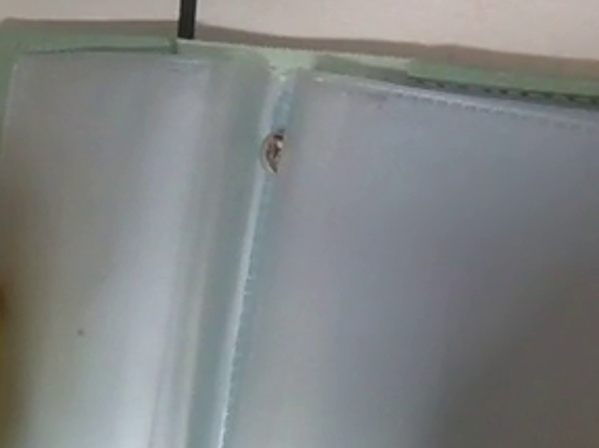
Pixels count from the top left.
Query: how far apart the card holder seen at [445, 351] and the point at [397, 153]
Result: Around 2.8 cm
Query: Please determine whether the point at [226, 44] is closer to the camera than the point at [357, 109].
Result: No
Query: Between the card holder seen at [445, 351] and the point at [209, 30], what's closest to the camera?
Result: The card holder seen at [445, 351]
